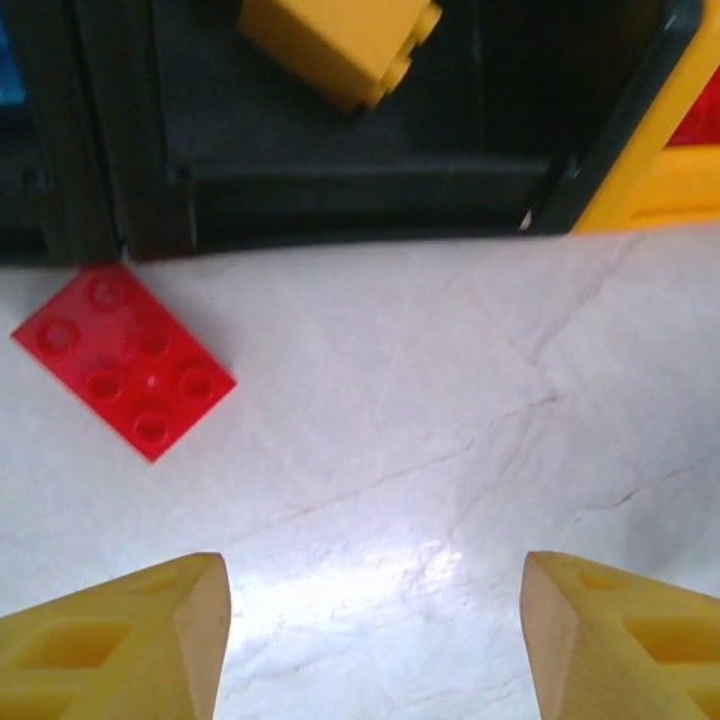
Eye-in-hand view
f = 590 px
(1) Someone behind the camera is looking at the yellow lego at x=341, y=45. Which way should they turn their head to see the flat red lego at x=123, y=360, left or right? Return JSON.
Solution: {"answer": "left"}
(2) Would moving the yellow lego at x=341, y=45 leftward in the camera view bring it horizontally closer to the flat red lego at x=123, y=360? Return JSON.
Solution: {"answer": "yes"}
